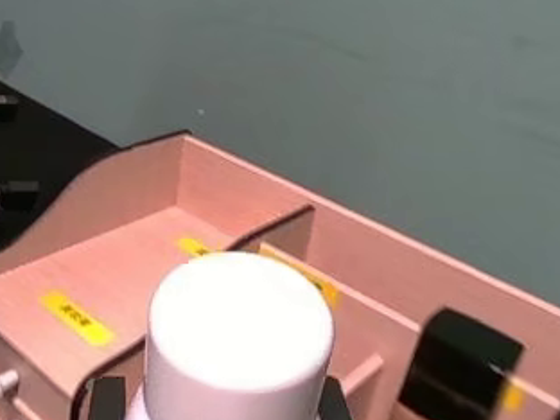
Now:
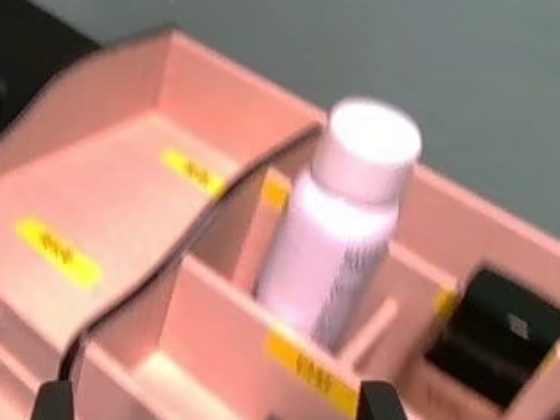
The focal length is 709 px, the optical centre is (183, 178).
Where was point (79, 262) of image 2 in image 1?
[95, 326]
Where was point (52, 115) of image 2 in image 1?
[78, 206]
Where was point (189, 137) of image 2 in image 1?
[204, 226]
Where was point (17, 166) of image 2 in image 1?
[47, 250]
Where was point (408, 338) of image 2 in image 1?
[395, 389]
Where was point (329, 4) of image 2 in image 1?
[337, 108]
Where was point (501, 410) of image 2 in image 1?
out of view
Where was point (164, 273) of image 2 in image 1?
hidden
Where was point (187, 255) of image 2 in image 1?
hidden
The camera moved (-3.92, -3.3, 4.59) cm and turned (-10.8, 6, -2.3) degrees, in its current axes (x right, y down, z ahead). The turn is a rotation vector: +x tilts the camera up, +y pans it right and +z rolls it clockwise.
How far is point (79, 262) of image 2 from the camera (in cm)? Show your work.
In image 1: (95, 326)
Lens distortion: small
With the camera's turn undone = (95, 326) rotated by (10.8, -6, 2.3) degrees = (18, 187)
Shift in y = 187 - 262 = -75 px
Pixels from centre = 187 - 178 = 9 px
Depth = (focal length * move down - pixels from centre * move ahead) / shift = (709 * (-3.3) - 9 * 4.59) / (-75) = (-2339.7 - 41.31) / (-75) = -2381.01 / (-75) = 31.7 cm
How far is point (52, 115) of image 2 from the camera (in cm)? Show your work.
In image 1: (78, 206)
Lens distortion: small
With the camera's turn undone = (78, 206) rotated by (10.8, -6, 2.3) degrees = (0, 65)
Shift in x = 0 - 52 = -52 px
Pixels from centre = 0 - 183 = -183 px
Depth = (focal length * move right - pixels from centre * move ahead) / shift = (709 * (-3.92) - (-183) * 4.59) / (-52) = (-2779.28 - (-839.97)) / (-52) = -1939.31 / (-52) = 37.3 cm
